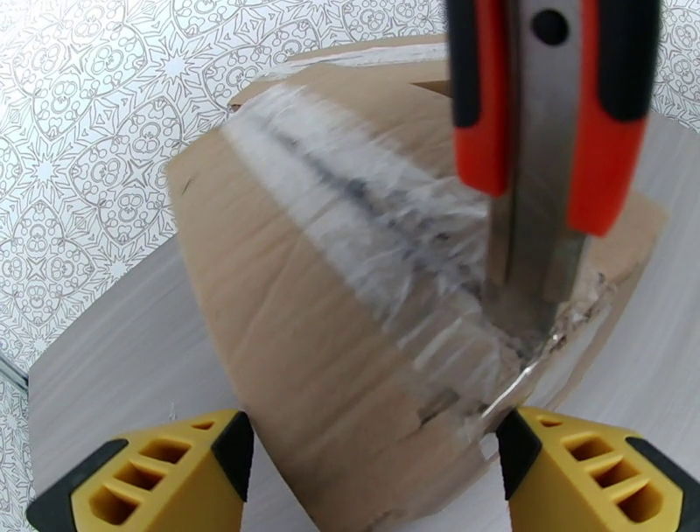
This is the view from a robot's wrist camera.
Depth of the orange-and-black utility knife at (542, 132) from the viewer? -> 4.5 centimeters from the camera.
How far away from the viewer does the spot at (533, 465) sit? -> It's about 6.9 centimeters away.
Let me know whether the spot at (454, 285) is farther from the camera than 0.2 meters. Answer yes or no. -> no
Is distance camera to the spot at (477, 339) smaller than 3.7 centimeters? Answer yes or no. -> no
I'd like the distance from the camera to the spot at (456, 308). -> That's 9.7 centimeters.
